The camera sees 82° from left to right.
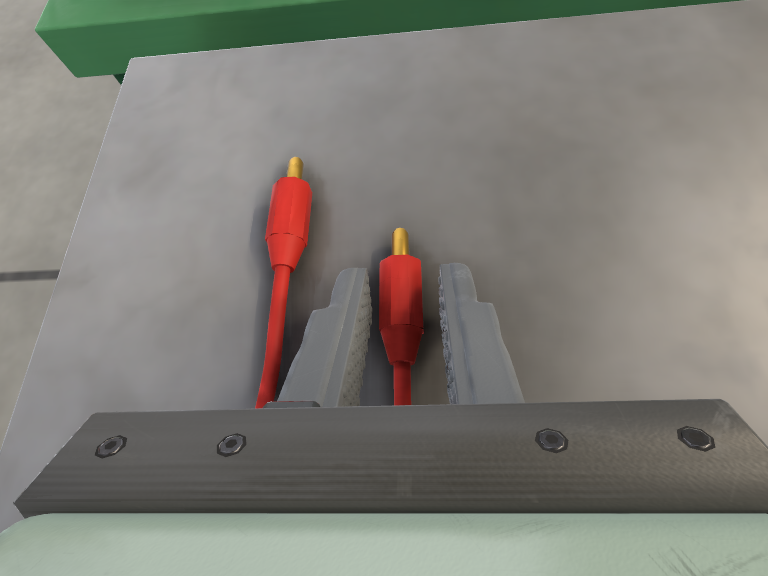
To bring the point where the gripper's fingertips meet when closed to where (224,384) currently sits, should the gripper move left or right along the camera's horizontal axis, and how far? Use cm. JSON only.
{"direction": "left", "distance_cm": 6.9}

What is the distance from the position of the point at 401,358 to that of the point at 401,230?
53 millimetres

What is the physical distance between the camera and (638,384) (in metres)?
0.155

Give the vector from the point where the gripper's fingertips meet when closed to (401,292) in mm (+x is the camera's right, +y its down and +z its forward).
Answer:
(-1, 1, -2)

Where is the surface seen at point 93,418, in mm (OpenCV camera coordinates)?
(-53, 24, 80)

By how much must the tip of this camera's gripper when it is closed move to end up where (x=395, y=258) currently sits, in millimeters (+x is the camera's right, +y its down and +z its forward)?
(-3, -12, 3)

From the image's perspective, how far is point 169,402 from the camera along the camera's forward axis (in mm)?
170

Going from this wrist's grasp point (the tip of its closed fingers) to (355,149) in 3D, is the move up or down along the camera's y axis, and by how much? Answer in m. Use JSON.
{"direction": "up", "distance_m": 0.066}

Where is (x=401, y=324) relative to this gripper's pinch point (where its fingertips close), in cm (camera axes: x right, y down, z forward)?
(-0.1, 1.2, -0.7)

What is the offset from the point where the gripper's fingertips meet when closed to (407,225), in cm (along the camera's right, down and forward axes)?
(0.2, -2.7, 2.7)

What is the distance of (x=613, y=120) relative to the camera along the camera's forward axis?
202 millimetres

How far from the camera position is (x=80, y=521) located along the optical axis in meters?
0.061

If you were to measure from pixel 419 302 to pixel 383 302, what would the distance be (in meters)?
0.013

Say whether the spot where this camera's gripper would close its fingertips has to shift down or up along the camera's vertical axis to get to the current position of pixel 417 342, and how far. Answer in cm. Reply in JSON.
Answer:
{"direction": "down", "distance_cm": 1.9}

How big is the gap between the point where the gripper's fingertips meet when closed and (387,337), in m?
0.019

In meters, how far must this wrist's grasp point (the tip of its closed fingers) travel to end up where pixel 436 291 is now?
0.019

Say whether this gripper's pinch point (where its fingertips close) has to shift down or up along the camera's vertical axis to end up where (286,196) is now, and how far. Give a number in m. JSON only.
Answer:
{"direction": "up", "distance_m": 0.039}

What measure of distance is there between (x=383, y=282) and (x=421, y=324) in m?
0.022

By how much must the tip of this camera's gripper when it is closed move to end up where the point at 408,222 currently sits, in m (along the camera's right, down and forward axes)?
(0.003, -0.029, 0.028)

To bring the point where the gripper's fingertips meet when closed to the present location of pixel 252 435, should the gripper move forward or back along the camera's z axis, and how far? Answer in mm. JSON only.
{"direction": "back", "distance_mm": 90}
